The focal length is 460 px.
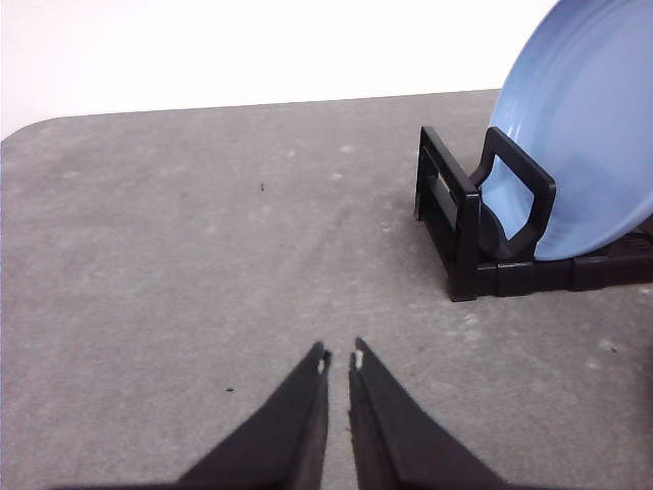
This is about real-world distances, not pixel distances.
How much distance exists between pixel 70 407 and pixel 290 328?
0.415 feet

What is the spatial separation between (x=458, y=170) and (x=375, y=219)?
12.0 cm

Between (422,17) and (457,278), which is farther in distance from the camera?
(422,17)

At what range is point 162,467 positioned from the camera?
220mm

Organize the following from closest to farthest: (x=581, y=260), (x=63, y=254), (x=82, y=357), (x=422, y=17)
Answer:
(x=82, y=357), (x=581, y=260), (x=63, y=254), (x=422, y=17)

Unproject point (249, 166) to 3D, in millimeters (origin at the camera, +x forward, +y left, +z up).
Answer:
(517, 101, 87)

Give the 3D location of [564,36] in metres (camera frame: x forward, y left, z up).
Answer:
(0.357, -0.172, 0.160)

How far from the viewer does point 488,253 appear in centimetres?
31.5

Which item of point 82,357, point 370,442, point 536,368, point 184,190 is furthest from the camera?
point 184,190

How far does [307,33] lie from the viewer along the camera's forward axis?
26.40 inches

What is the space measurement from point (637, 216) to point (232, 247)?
27.9cm

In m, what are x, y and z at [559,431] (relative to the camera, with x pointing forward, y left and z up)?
(0.228, -0.107, -0.091)

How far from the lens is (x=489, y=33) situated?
687 mm

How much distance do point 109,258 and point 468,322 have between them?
28.0cm

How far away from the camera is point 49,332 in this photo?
0.30 m

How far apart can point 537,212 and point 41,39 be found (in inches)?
27.78

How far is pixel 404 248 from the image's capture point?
1.205 feet

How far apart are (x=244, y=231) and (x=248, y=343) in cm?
13.7

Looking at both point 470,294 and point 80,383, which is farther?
point 470,294

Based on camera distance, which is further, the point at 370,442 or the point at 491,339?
the point at 491,339

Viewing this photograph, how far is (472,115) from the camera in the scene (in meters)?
0.63

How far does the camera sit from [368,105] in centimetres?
68.5

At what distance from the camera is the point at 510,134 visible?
396mm
